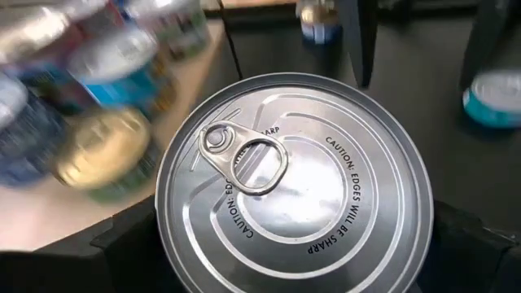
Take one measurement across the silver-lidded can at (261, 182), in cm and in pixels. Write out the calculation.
Physical span ≈ 8.3 cm
Edge pixels: (157, 182), (429, 182)
Apparent span = 429 - 157 = 272 px
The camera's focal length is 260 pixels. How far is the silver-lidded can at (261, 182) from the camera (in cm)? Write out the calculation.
Distance from the camera = focal length · physical span / apparent span = 260 · 8.3 / 272 = 7.9 cm
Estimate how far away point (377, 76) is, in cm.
46.7
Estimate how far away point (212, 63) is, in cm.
33.5
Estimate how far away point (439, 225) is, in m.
0.076
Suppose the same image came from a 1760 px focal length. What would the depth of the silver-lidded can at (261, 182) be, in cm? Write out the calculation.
Distance from the camera = focal length · physical span / apparent span = 1760 · 8.3 / 272 = 53.7 cm
